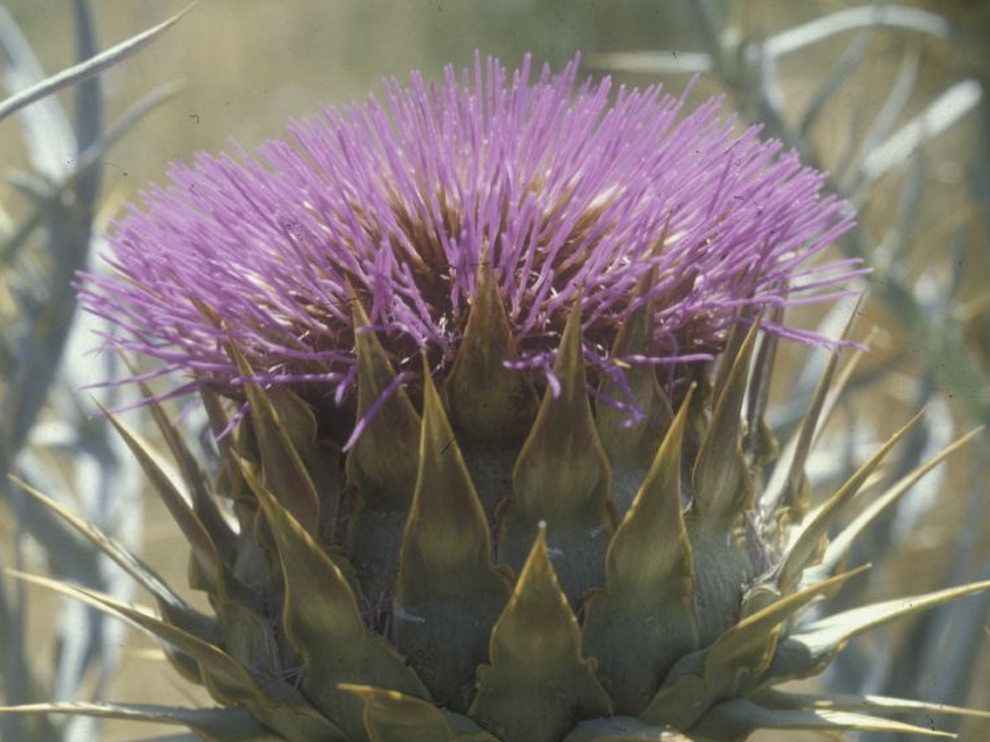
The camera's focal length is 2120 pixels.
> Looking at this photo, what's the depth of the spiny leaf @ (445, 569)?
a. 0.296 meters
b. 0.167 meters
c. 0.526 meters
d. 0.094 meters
b.
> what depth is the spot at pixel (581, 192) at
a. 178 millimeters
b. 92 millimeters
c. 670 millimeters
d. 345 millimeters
a.
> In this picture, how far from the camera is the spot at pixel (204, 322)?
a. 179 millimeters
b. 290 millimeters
a.
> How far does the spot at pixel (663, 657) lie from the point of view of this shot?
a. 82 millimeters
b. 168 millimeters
b.
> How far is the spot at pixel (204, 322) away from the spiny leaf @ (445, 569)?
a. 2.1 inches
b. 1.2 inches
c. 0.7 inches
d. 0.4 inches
b.
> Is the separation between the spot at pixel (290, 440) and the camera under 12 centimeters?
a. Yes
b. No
b.
